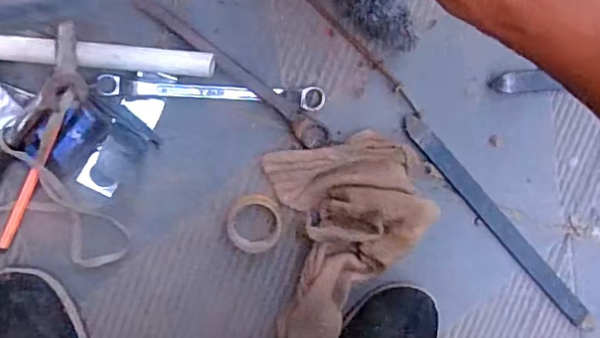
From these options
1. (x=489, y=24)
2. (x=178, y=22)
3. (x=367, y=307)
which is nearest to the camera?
(x=489, y=24)

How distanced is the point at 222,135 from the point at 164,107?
57mm

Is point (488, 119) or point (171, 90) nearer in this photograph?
point (171, 90)

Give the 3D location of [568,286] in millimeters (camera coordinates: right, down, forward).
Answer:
(277, 121, 578)

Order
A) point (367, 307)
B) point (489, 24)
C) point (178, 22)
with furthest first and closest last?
point (367, 307) > point (178, 22) > point (489, 24)

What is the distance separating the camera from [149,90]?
0.484 meters

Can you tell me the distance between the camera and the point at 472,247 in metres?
0.557

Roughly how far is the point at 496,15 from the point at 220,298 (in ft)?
1.204

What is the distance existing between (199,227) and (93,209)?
94mm

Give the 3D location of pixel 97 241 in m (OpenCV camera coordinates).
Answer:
(-0.181, 0.064, 0.503)

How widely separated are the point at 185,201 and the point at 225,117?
85 mm

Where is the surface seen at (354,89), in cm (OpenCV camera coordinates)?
(5.0, -7.3, 52.0)

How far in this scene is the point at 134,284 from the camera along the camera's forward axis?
0.518 meters

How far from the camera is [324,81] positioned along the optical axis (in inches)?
20.28

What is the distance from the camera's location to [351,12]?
480mm

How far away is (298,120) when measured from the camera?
0.500 m

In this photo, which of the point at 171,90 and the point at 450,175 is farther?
the point at 450,175

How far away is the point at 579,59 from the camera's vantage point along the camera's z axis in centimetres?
25.9

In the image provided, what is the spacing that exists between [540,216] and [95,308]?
1.440 feet

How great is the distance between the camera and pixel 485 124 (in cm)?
54.3

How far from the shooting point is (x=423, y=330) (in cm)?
52.6

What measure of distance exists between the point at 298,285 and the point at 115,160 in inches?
7.95

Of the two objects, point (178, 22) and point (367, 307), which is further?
point (367, 307)
